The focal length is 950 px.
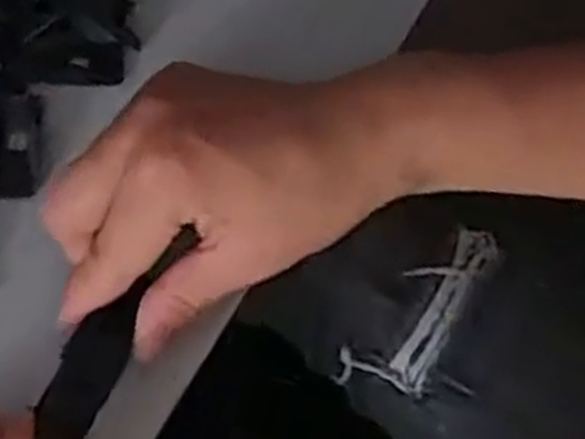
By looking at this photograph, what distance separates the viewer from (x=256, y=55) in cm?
38.0

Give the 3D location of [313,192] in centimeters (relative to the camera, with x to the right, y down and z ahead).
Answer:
(0.6, -0.9, 30.1)

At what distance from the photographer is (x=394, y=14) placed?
0.40 metres

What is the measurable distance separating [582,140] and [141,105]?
0.494ft

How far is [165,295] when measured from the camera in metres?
0.32

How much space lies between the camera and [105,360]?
31.9 centimetres

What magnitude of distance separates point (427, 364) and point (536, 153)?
162 millimetres

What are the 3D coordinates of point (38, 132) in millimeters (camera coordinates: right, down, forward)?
(-97, -33, 354)

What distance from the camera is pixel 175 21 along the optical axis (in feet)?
1.23

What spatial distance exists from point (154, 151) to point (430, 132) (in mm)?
87

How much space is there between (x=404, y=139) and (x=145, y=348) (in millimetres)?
111

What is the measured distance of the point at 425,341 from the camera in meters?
0.46

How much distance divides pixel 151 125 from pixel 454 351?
0.749 ft

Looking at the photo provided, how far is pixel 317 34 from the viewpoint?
385 millimetres

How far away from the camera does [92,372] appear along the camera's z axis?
31.7 centimetres

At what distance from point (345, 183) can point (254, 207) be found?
0.100ft

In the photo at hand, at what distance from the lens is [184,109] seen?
294mm

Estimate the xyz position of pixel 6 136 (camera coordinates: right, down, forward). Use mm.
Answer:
(-109, -32, 350)
